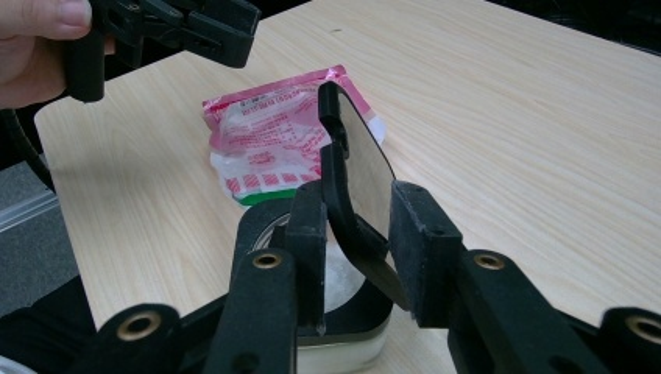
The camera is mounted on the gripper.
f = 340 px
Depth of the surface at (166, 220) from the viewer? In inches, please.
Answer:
Approximately 11.2 in
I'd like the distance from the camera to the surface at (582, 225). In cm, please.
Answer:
Approximately 25.2 cm
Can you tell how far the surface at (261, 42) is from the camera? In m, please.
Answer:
Approximately 0.468 m
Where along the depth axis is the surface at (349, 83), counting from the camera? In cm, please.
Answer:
Approximately 36.4 cm
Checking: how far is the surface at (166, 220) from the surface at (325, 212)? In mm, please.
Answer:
Approximately 239 mm
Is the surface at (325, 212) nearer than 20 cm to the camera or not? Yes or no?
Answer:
Yes
